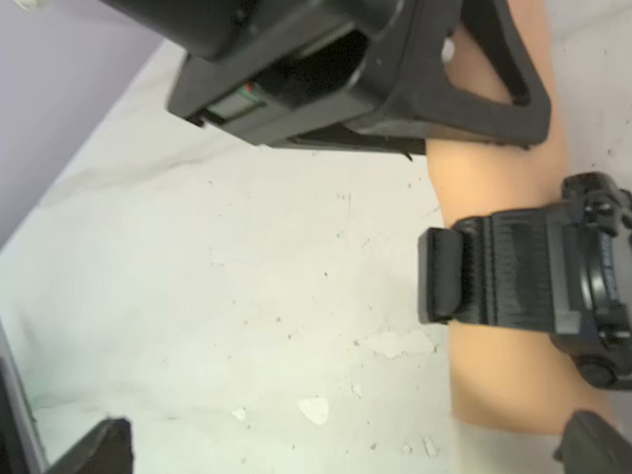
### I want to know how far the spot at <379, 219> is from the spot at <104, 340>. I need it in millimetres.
around 220 mm

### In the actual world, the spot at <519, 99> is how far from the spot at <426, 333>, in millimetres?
around 109 mm

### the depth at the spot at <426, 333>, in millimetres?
around 213 mm

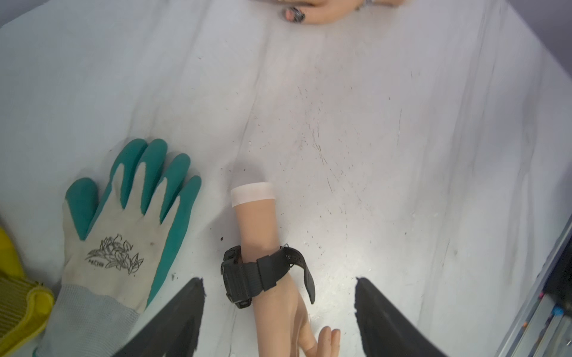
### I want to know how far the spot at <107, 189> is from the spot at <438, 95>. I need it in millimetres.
around 463 mm

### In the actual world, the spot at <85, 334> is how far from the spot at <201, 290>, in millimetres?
around 208 mm

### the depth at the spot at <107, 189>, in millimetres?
around 204 mm

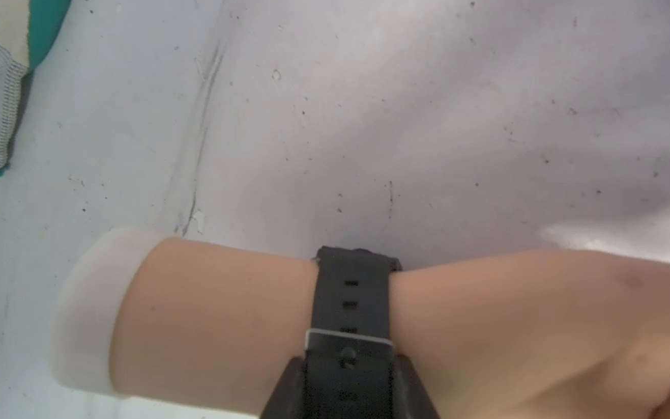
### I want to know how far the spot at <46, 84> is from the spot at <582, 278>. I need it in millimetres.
around 246 mm

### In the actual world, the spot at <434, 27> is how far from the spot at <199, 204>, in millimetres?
around 128 mm

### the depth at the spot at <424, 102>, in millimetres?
around 126 mm

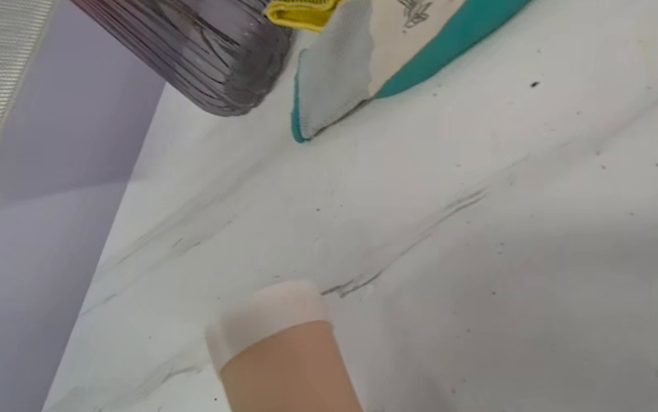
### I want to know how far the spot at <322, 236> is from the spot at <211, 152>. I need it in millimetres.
around 191 mm

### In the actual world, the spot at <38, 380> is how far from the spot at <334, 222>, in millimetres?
around 446 mm

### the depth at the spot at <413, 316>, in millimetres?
around 253 mm

